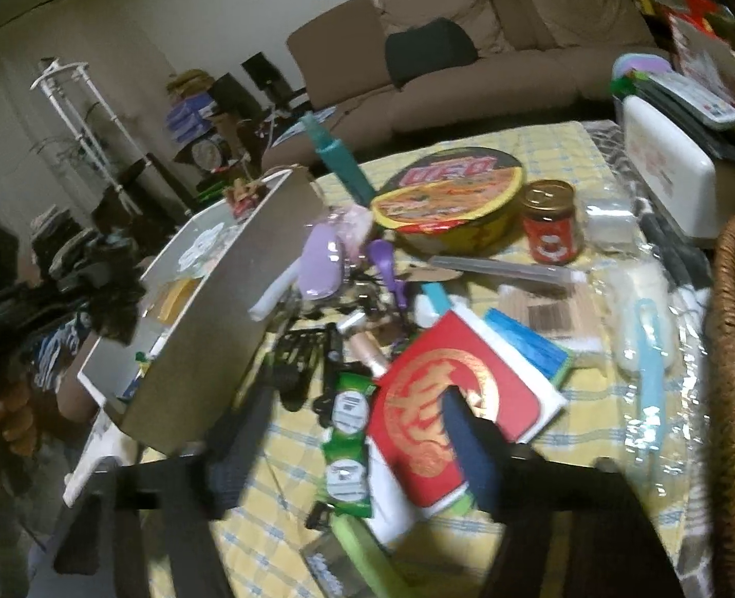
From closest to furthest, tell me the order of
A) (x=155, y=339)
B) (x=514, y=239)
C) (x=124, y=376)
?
(x=514, y=239) → (x=124, y=376) → (x=155, y=339)

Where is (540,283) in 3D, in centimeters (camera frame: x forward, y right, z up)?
(21.2, 13.0, 1.2)

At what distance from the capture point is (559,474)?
0.064 m

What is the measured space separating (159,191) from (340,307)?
5.693ft

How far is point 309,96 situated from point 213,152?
0.681 meters

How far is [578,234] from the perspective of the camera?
21.2 cm

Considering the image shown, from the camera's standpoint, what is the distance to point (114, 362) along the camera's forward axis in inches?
16.11

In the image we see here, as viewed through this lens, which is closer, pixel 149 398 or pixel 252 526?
pixel 252 526

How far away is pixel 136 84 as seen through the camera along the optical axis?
4.282 ft

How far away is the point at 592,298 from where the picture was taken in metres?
0.182

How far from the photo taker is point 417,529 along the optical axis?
0.156 metres

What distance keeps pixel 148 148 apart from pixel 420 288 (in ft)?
6.944

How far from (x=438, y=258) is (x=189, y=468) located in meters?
0.254

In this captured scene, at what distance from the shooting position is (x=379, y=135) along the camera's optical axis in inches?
37.62

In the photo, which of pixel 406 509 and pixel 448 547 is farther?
pixel 406 509

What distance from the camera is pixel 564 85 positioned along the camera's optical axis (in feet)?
2.058

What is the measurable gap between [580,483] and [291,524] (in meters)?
0.206

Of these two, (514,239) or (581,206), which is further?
(514,239)

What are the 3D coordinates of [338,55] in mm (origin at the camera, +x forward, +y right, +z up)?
(1215, -128, 1200)

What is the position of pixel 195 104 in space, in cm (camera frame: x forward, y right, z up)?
(149.5, -106.7, 123.5)

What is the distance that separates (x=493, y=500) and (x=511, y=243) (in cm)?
25.7

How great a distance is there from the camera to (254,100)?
166.9 cm

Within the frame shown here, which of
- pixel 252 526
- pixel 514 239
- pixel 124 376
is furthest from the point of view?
pixel 124 376
